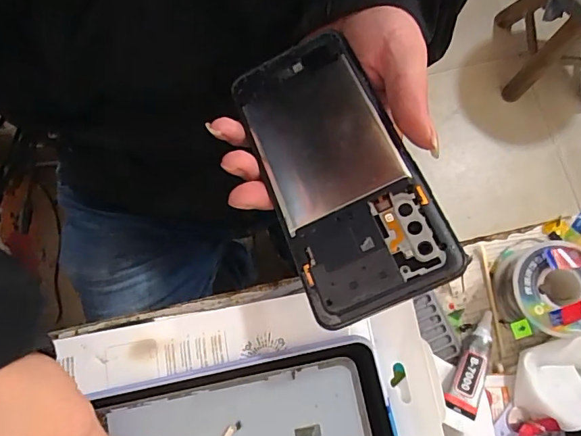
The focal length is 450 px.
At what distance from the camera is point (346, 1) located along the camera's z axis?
27.4 cm

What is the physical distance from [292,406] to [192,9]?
278mm

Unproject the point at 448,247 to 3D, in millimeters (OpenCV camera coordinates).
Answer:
(72, 13, 204)

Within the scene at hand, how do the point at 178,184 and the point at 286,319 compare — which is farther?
the point at 178,184

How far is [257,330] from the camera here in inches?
10.43

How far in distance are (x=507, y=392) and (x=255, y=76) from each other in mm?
242

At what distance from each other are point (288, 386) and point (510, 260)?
0.162 meters

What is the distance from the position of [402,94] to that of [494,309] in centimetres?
14.8

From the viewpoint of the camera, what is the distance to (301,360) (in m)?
0.252

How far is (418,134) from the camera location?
8.78 inches

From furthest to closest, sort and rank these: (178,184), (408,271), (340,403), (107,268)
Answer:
(107,268)
(178,184)
(340,403)
(408,271)

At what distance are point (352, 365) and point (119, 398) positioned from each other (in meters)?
0.132

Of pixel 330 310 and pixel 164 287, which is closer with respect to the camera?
pixel 330 310

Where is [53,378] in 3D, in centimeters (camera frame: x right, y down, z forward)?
(-10.2, 6.9, 19.2)

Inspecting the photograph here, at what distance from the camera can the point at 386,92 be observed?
24.4cm

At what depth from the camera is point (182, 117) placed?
0.373 meters

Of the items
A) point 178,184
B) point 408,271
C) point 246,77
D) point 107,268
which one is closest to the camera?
point 408,271

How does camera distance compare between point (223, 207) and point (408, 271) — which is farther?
point (223, 207)

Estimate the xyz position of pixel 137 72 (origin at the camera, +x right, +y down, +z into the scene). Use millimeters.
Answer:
(-117, -111, 343)

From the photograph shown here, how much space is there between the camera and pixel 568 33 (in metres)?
0.918

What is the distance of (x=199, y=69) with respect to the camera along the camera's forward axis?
0.347 meters

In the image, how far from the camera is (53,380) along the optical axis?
192 millimetres

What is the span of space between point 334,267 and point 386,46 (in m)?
0.123
